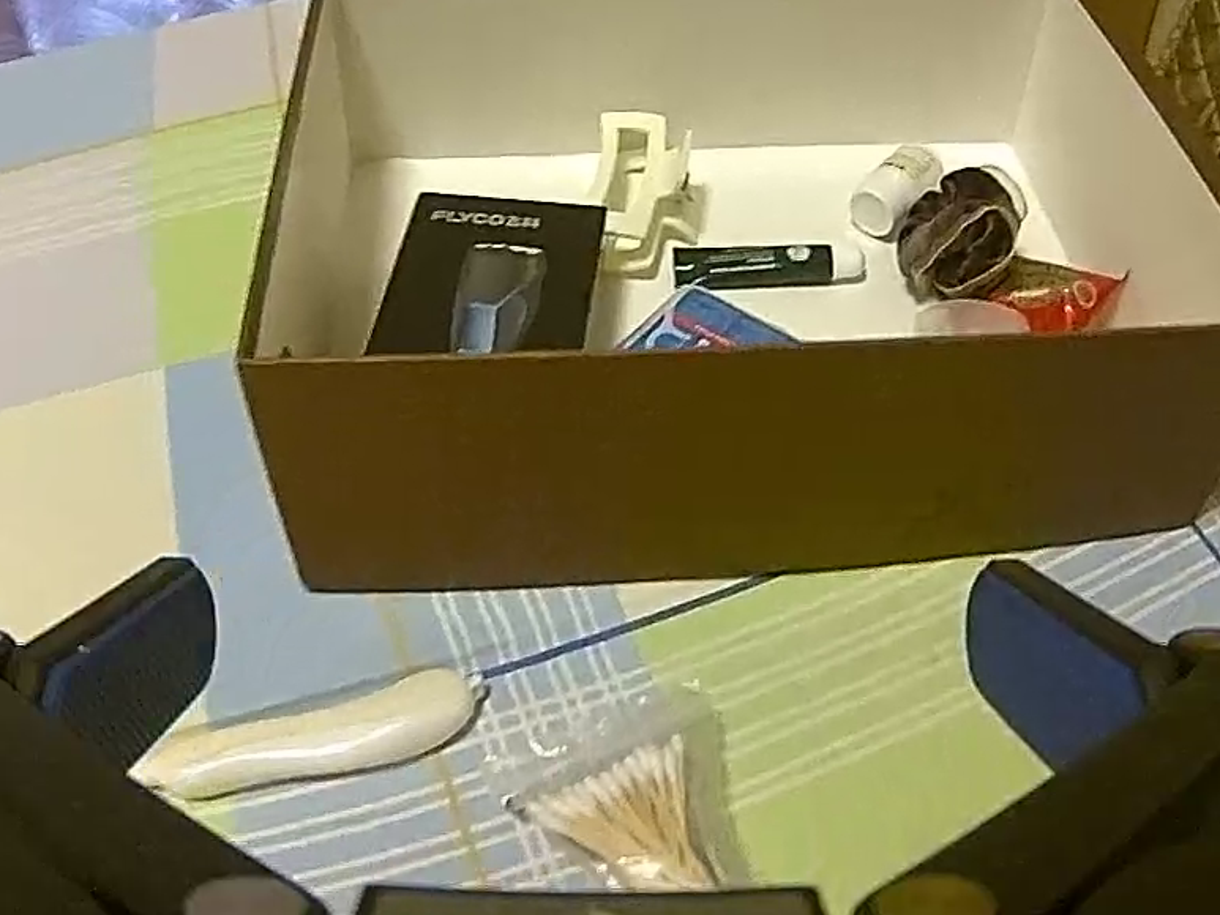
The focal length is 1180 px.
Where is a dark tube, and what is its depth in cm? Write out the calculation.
Pixel: (761, 265)
Opposite edges: (671, 269), (864, 266)
Size in the image = √((864 − 671)² + (269 − 266)²) = 193 px
Real size ≈ 8.6 cm
Distance from the camera = focal length × real size / size in the image = 1180 × 8.6 / 193 = 52.6 cm
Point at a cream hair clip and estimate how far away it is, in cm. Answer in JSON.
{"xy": [646, 194], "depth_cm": 51.9}
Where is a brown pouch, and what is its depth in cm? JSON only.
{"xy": [966, 234], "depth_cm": 48.2}
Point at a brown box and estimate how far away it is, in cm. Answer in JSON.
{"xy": [761, 478], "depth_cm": 36.5}
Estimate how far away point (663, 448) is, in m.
0.35
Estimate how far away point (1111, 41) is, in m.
0.47
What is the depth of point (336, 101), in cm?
52.5
